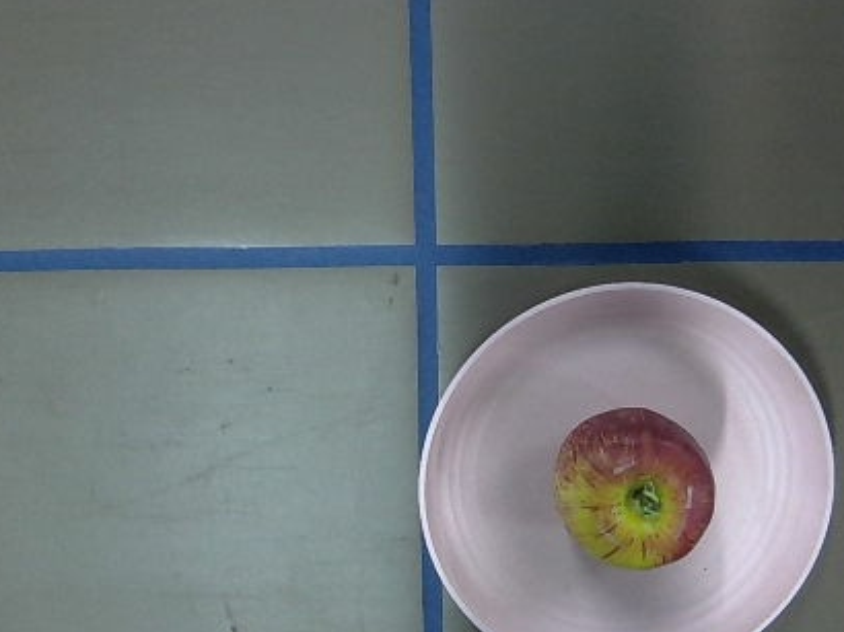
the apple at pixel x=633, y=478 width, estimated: 2.7 inches
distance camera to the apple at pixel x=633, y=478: 16.1 inches
